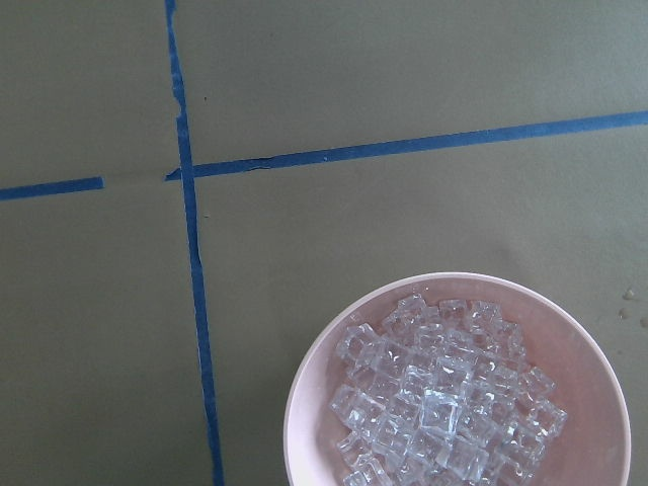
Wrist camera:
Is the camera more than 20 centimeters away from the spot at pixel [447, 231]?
Yep

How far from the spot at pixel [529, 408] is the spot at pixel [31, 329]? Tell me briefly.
My estimate is 40.0 centimeters.

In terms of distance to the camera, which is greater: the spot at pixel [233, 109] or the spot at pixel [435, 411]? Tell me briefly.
Looks like the spot at pixel [233, 109].

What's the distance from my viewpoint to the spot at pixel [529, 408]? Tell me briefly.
Roughly 32.7 centimeters from the viewpoint.

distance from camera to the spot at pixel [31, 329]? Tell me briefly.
Close to 39.7 centimeters.

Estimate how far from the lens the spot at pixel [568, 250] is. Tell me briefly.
Around 36.6 centimeters.

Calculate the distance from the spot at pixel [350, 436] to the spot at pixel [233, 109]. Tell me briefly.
They're about 27.0 centimeters apart.

